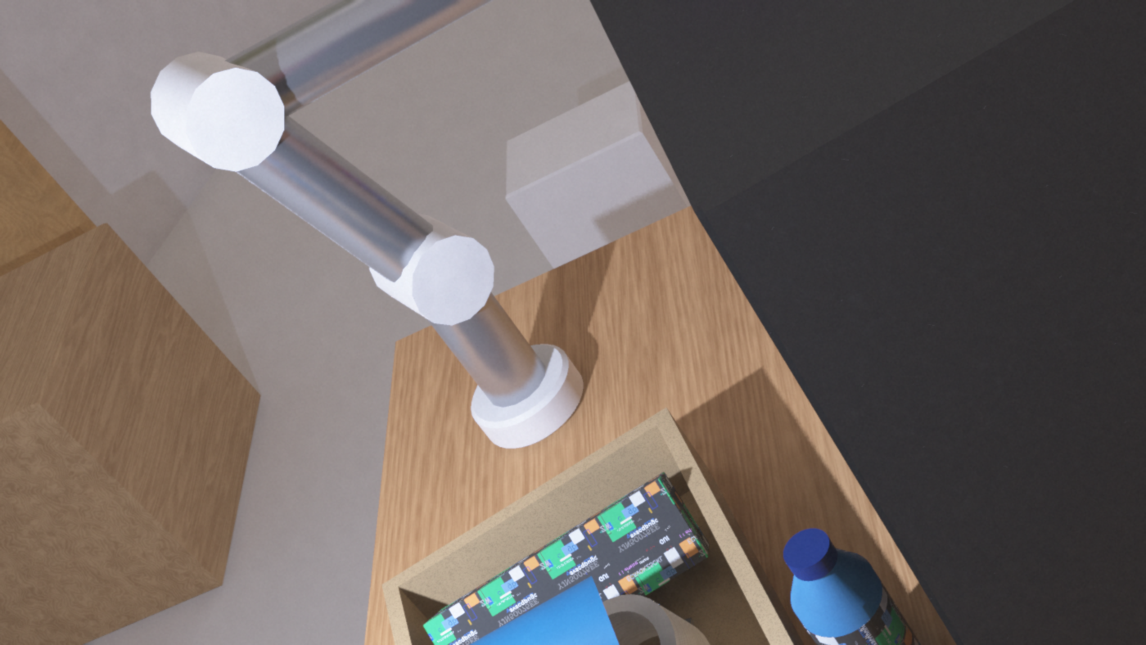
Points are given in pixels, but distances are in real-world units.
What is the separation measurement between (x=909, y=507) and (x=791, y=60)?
22.4 cm

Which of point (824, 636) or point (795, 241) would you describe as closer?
point (795, 241)

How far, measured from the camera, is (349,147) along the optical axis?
3665 mm

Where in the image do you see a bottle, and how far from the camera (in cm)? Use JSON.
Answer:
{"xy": [841, 595], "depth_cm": 95.3}

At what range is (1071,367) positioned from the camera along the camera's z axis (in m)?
0.73

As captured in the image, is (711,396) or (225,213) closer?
(711,396)

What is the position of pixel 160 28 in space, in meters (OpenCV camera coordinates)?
(-1.008, -0.718, 3.868)

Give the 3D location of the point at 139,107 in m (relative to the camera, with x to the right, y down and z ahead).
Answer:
(-1.037, -0.514, 3.793)

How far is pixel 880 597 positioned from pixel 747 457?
28.1 centimetres

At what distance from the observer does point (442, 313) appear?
4.242ft

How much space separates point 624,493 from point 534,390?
186 millimetres

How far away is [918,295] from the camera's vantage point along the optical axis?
2.285 feet

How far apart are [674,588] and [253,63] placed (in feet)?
1.63

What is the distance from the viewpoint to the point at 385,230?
4.126 ft

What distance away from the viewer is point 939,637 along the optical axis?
40.35 inches

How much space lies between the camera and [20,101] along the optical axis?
11.565 ft

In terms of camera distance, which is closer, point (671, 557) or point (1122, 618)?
point (1122, 618)

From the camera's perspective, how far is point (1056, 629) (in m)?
0.83
